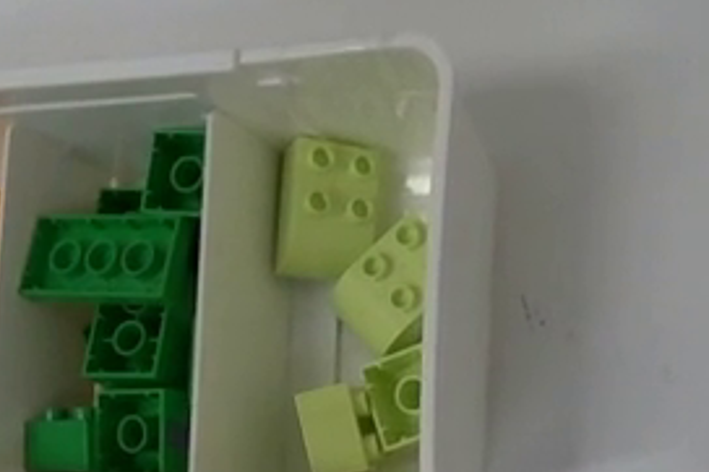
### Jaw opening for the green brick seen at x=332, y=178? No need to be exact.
35mm, roughly.

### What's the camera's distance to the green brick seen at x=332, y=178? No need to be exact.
Close to 367mm.

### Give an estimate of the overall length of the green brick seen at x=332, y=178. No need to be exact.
About 50mm, I think.

